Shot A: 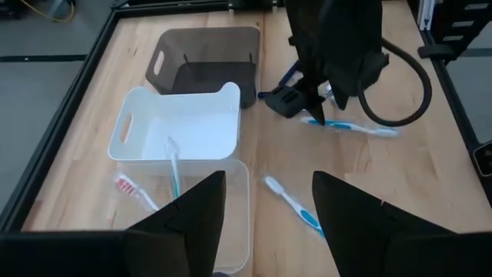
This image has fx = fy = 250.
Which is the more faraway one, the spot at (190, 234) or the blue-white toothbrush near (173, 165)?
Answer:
blue-white toothbrush near (173, 165)
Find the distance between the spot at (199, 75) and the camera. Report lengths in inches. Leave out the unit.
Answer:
20.5
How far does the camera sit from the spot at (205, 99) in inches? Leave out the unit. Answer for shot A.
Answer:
17.0
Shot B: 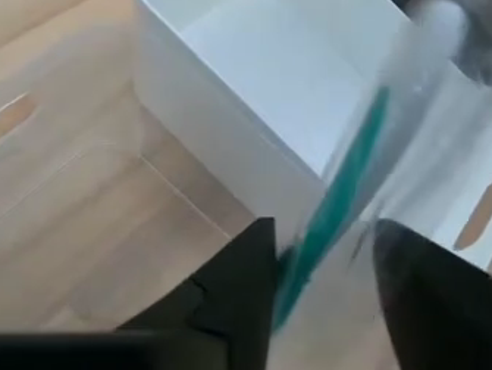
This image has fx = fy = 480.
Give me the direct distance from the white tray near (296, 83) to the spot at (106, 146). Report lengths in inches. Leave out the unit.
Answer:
4.4
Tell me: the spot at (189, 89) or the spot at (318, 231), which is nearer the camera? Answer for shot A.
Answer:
spot at (318, 231)
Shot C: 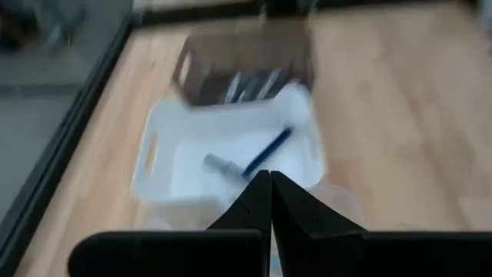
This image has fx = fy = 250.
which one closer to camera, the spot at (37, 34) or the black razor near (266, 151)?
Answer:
black razor near (266, 151)
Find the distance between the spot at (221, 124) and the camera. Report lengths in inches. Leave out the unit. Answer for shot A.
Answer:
17.6
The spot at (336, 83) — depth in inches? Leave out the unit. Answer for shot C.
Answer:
16.2
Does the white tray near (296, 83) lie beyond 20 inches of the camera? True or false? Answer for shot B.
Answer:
False.
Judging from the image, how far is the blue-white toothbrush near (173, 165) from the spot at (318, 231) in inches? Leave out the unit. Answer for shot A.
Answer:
8.5
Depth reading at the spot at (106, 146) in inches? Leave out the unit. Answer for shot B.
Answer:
9.5
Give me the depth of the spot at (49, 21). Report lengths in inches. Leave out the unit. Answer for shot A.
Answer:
87.6
